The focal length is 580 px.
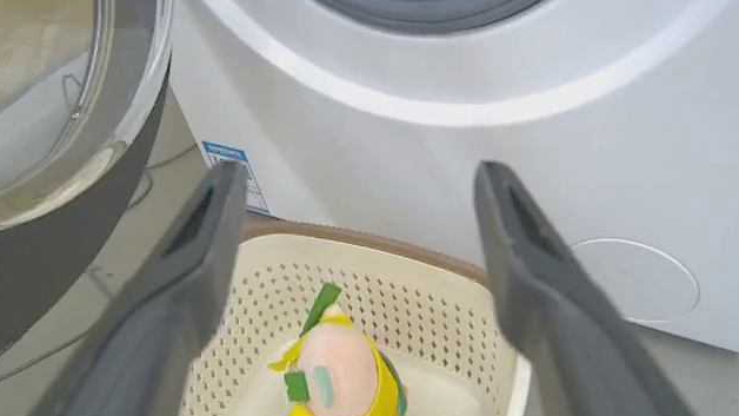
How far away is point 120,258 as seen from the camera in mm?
788

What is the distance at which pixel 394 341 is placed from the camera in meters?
0.595

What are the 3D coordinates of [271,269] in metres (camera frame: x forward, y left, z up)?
(0.584, 0.098, -0.059)

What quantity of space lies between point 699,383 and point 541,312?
1.833ft

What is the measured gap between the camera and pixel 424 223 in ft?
1.977

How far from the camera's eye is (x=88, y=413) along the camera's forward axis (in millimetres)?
65

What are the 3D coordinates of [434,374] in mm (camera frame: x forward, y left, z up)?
(583, -62, -158)

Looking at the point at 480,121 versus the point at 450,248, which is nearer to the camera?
the point at 480,121

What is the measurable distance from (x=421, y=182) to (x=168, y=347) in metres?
0.490

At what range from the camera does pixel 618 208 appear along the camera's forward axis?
0.475 meters

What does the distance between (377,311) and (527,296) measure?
0.501 metres

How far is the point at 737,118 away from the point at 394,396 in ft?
1.062

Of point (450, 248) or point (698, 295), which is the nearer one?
point (698, 295)

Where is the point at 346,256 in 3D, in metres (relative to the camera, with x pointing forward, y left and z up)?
(0.550, 0.022, -0.044)

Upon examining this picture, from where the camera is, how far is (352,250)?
21.41 inches

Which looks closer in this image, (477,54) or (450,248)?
(477,54)

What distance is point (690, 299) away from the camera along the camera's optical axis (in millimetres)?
513

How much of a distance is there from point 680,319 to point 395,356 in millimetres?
263

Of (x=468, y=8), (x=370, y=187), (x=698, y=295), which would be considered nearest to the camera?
(x=468, y=8)

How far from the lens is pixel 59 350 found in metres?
0.687

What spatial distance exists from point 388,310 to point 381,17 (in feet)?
0.903

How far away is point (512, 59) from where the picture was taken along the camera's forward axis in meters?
0.438

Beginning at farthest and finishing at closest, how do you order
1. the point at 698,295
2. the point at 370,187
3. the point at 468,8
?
the point at 370,187
the point at 698,295
the point at 468,8
